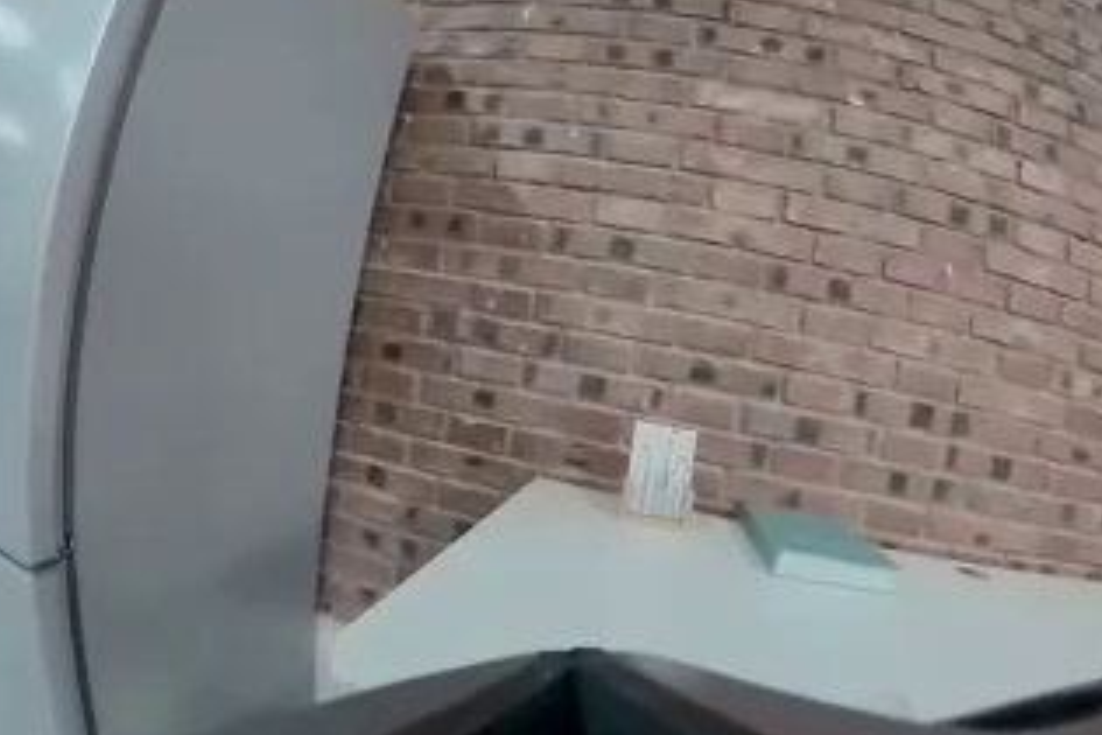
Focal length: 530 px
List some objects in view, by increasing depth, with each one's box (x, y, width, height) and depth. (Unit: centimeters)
- teal book: [738, 508, 161, 84], 61.8 cm
- white card: [623, 420, 73, 102], 73.5 cm

